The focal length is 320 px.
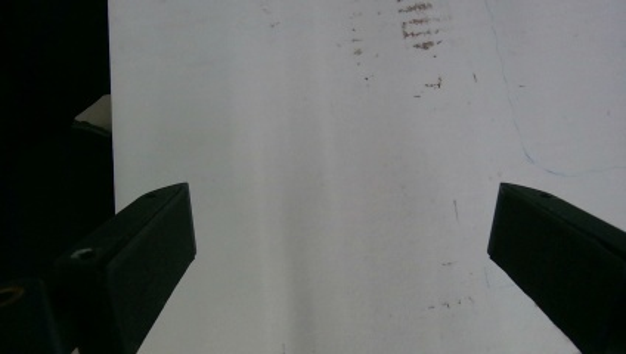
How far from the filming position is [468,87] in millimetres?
250

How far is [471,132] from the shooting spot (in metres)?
0.244

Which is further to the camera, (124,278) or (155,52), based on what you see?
(155,52)

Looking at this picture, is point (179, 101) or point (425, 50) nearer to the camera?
point (179, 101)

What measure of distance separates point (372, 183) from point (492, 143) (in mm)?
99

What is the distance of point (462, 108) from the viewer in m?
0.247

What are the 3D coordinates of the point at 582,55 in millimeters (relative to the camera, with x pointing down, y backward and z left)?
(-100, -263, -222)

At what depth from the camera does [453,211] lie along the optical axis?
0.762ft

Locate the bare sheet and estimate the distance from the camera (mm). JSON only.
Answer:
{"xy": [309, 148], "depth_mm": 233}

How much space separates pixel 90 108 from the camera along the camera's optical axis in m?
0.429

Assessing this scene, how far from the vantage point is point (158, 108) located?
230 millimetres

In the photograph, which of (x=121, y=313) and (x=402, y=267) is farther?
(x=402, y=267)

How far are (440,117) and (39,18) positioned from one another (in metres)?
0.439

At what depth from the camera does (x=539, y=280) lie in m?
0.080

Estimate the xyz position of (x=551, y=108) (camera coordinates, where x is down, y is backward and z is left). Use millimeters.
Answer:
(-54, -252, -189)

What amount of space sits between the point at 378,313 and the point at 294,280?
61mm

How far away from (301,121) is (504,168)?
156mm

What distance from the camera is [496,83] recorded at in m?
0.252
